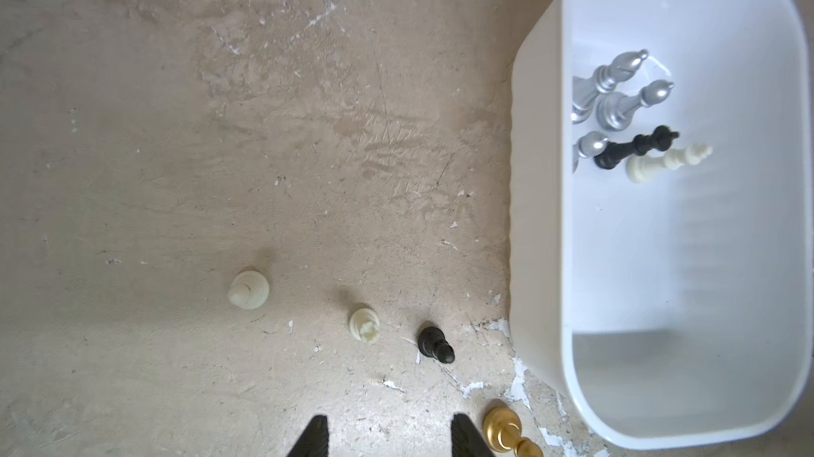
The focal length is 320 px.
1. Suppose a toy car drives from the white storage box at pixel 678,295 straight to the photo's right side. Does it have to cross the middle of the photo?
no
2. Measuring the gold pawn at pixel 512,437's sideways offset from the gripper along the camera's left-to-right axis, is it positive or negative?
positive
